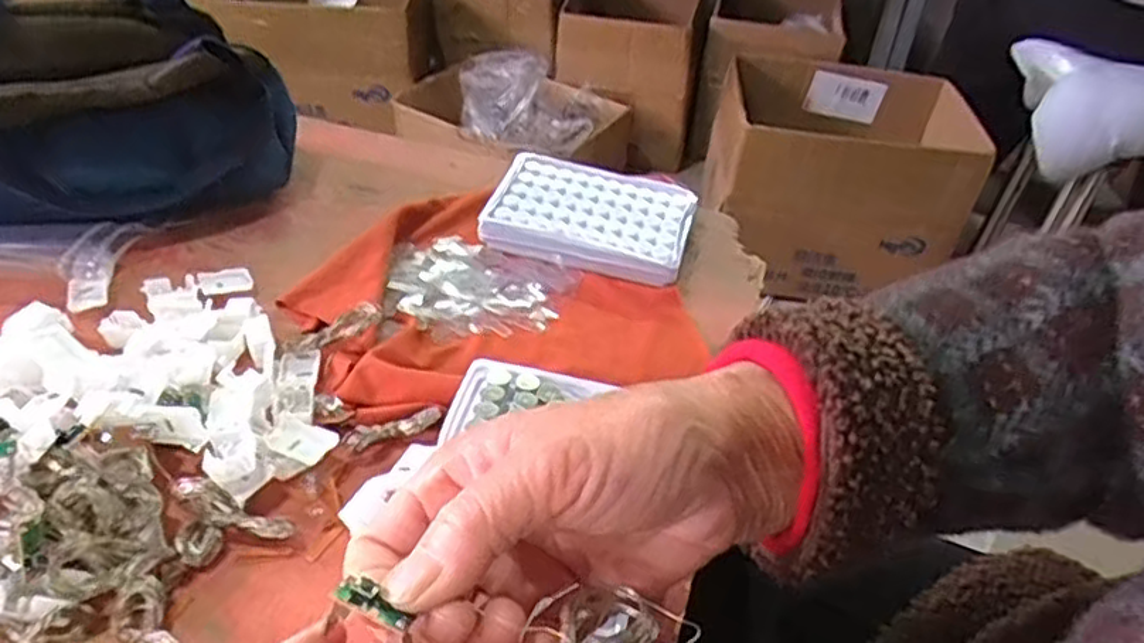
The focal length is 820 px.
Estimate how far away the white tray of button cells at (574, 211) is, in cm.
54.9
